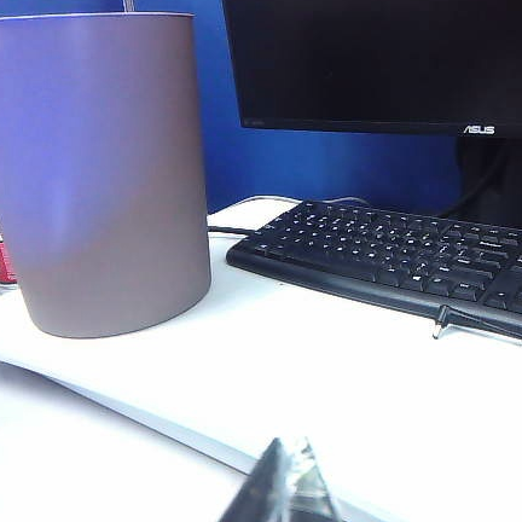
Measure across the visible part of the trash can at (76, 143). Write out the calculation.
Physical size ≈ 25.5 cm
Endpoints: (67, 14), (91, 337)
Size in the image = sqrt((91 - 67)^2 + (337 - 14)^2) = 324 px
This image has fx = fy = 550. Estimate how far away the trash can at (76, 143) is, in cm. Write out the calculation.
Distance from the camera = focal length * physical size / size in the image = 550 * 25.5 / 324 = 43.3 cm
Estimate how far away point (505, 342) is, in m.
0.423
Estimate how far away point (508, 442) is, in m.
0.324
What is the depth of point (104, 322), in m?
0.464
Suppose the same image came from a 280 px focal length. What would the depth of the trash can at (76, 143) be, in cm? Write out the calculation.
Distance from the camera = focal length * physical size / size in the image = 280 * 25.5 / 324 = 22.0 cm
